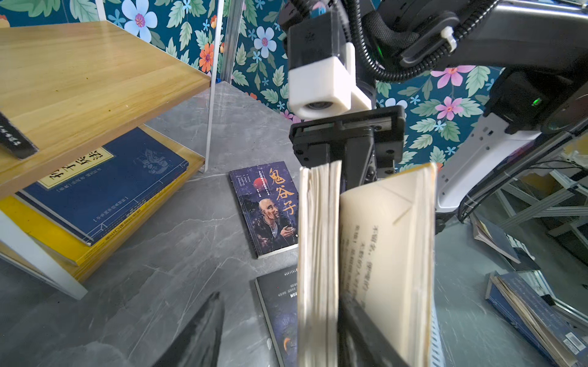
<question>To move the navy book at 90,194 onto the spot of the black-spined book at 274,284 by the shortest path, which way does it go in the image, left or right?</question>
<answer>Right</answer>
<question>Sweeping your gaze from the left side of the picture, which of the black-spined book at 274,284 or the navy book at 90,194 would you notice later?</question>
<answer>The black-spined book</answer>
